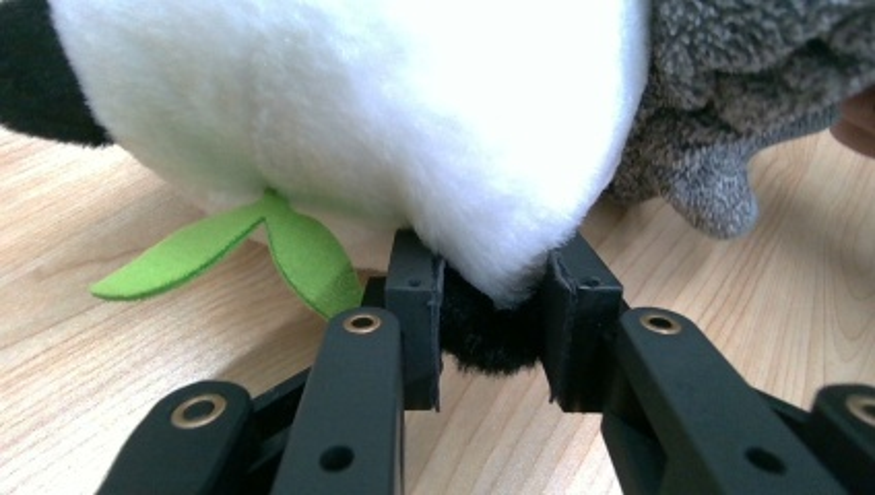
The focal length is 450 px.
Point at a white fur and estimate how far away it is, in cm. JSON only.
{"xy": [430, 116], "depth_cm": 8.4}
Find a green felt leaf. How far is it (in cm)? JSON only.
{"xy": [219, 242], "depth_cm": 9.3}
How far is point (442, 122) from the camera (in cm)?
8.5
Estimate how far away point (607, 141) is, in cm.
9.7
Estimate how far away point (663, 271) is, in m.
0.19
